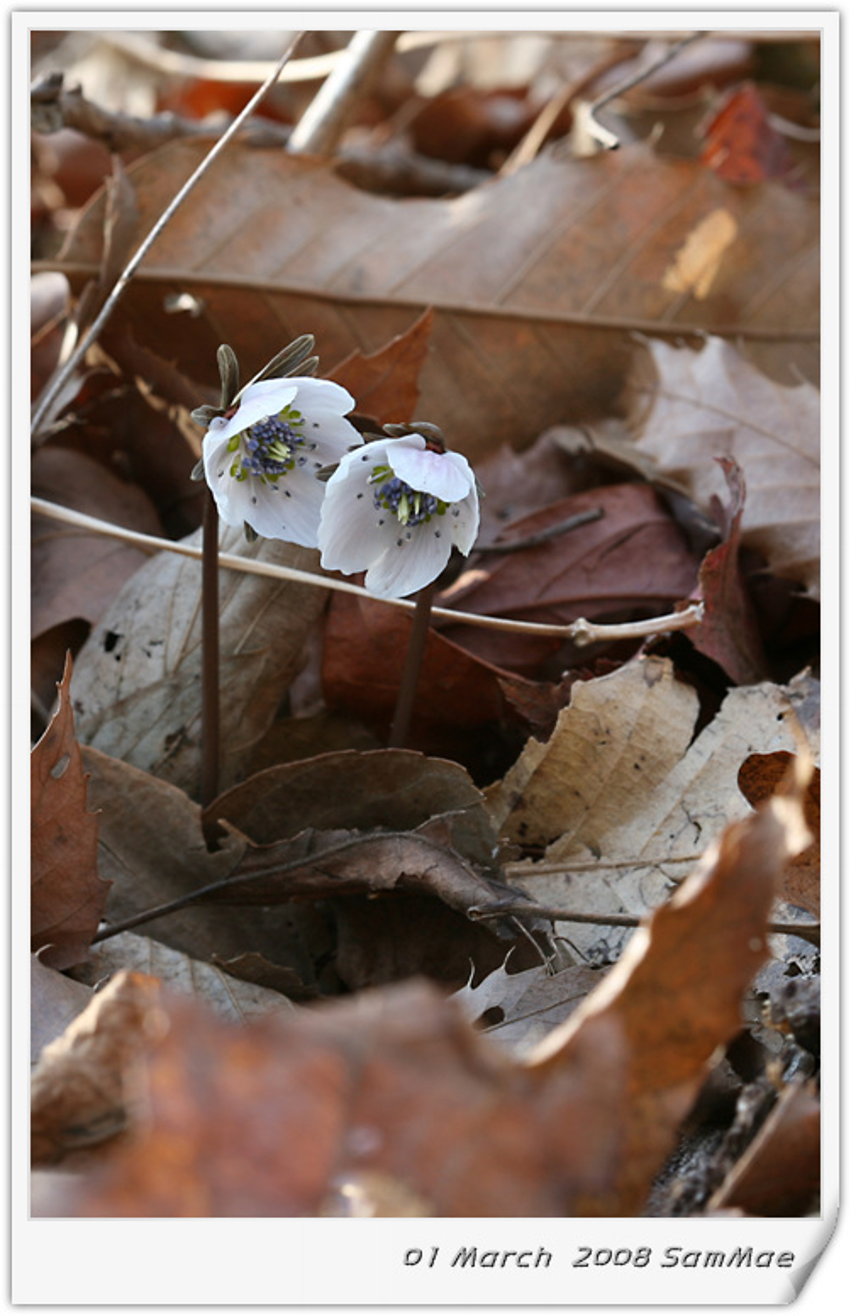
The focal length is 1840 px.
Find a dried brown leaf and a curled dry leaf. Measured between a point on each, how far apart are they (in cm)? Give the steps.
Dried brown leaf: pixel (475, 270), depth ≈ 33.5 cm
Curled dry leaf: pixel (456, 1081), depth ≈ 18.6 cm
Offset in the image plane ≈ 11.4 cm
Depth offset = 33.5 - 18.6 = 14.9 cm
Total distance = sqrt(offset in the image plane^2 + depth offset^2) = sqrt(11.4^2 + 14.9^2) = 18.8 cm
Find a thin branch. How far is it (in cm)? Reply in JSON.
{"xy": [346, 585], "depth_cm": 28.3}
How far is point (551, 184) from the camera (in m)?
0.34
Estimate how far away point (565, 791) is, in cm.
27.2
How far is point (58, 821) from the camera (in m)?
0.25
